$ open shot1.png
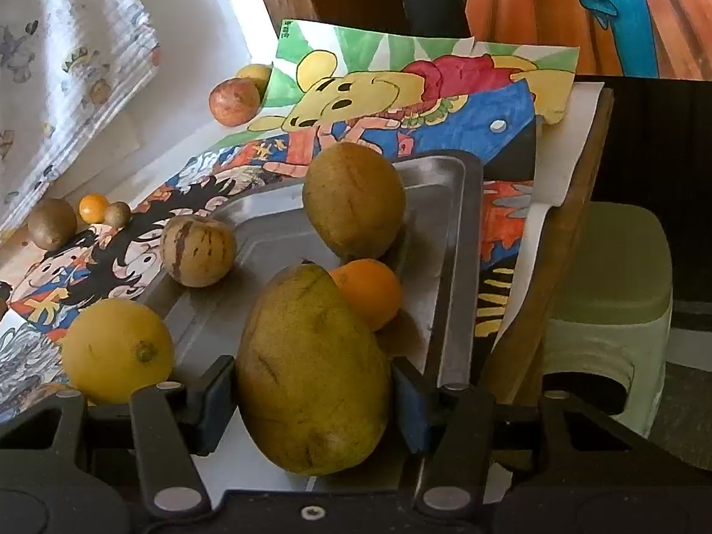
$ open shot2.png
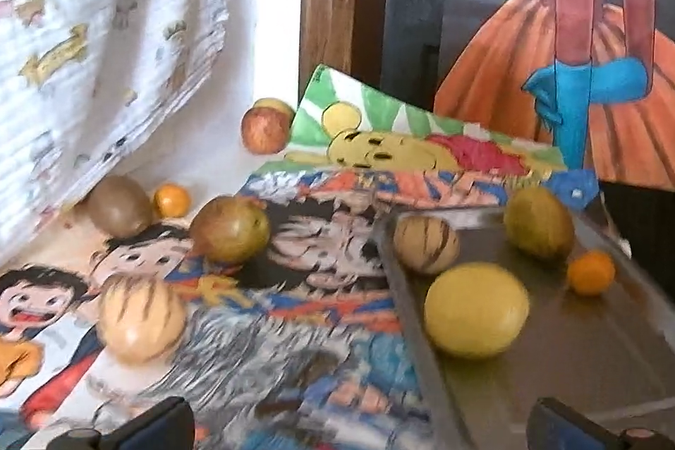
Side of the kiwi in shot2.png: left.
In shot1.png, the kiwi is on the left.
